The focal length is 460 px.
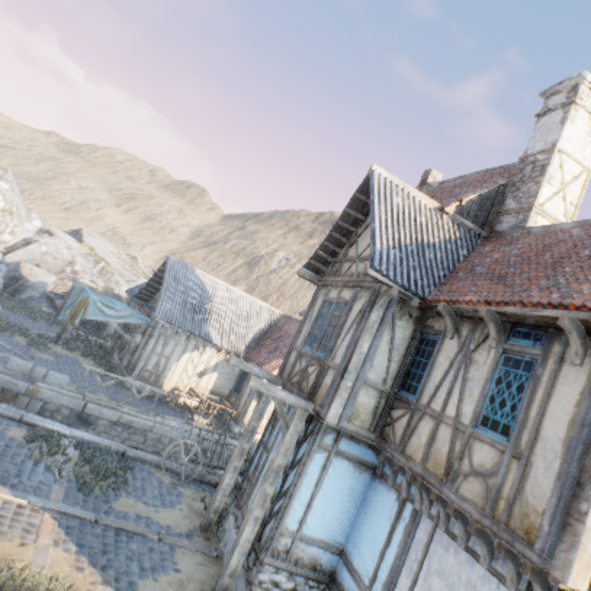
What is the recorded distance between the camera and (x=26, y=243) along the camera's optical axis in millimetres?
33221

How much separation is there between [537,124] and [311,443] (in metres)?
10.7

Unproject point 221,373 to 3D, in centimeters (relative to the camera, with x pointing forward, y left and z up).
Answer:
(2493, 384, -396)

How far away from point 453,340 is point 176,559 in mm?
7412

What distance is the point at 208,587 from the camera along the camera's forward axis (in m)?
10.1

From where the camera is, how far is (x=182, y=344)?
2361 cm

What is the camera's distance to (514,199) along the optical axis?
1224cm

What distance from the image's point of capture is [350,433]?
31.9 feet

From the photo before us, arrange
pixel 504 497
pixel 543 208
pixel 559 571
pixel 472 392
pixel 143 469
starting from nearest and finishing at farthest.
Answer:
1. pixel 559 571
2. pixel 504 497
3. pixel 472 392
4. pixel 543 208
5. pixel 143 469

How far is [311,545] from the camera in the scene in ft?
33.1

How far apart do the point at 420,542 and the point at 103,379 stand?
17.2m

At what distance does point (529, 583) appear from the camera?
20.7 feet

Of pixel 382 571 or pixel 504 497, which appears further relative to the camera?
pixel 382 571

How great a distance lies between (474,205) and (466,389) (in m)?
6.65

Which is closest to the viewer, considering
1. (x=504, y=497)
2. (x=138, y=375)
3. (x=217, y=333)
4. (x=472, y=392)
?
(x=504, y=497)

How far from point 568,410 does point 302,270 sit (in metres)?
8.58

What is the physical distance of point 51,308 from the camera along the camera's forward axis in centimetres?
3132

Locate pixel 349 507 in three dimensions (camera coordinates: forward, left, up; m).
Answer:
(10.29, -1.14, -4.39)

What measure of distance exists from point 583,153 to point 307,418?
9.87 metres

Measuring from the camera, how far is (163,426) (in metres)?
19.2

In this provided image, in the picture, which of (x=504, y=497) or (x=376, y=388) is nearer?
(x=504, y=497)

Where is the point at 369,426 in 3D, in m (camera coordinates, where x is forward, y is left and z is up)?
(9.71, -1.51, -2.59)

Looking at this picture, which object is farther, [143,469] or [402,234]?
[143,469]
